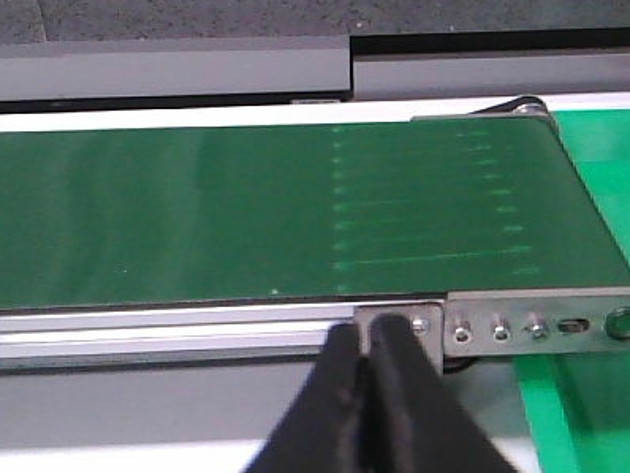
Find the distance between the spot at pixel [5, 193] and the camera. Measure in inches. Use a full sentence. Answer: The spot at pixel [5, 193] has a depth from the camera of 14.6 inches.
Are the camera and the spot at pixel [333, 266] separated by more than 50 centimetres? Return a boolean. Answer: false
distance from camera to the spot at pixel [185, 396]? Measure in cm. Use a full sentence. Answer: The z-distance from the camera to the spot at pixel [185, 396] is 35.5 centimetres.
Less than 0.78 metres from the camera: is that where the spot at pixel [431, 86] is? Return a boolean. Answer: true
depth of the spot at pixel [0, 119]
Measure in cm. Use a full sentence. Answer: In this image, the depth of the spot at pixel [0, 119] is roughly 60.4 centimetres.
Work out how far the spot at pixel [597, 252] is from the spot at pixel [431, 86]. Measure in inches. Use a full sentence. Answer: Between the spot at pixel [597, 252] and the spot at pixel [431, 86], the distance is 12.6 inches.
